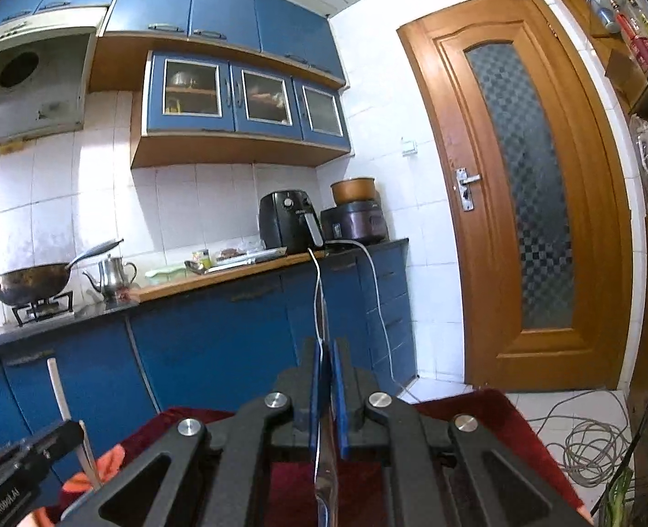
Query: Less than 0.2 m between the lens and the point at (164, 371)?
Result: no
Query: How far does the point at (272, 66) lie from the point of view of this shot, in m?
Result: approximately 1.102 m
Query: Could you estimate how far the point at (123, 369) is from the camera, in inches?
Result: approximately 19.6 in
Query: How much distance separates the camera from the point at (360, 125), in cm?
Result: approximately 143.8 cm
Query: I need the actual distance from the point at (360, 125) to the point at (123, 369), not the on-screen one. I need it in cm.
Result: approximately 153.6 cm
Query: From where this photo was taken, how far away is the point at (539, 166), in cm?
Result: approximately 84.4 cm
